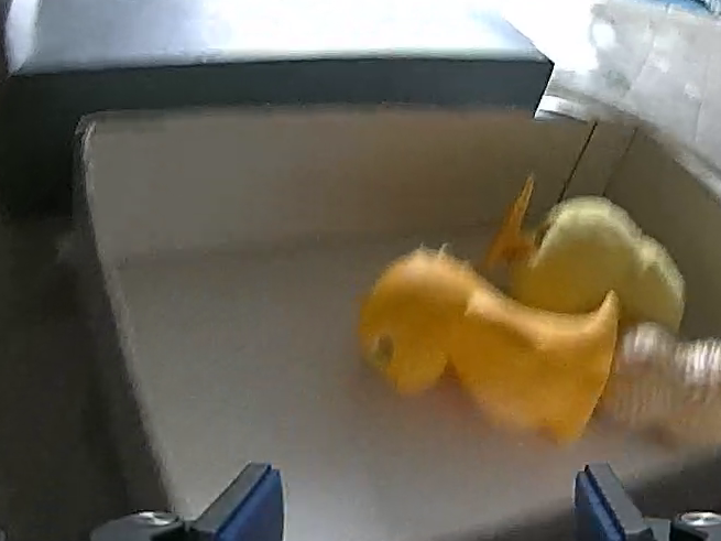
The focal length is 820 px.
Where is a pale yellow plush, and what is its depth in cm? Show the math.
Pixel: (601, 270)
Edges: (497, 235), (683, 282)
Apparent size = √((683 - 497)² + (282 - 235)²) = 192 px
True size ≈ 8.8 cm
Distance from the camera = focal length × true size / apparent size = 820 × 8.8 / 192 = 37.6 cm
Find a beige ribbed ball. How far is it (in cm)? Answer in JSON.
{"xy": [684, 380], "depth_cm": 32.4}
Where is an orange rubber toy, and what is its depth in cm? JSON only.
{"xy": [480, 347], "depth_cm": 30.3}
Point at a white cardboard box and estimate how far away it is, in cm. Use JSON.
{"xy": [194, 193], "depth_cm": 32.4}
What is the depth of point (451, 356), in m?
0.310
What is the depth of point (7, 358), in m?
0.283
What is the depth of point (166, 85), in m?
0.333
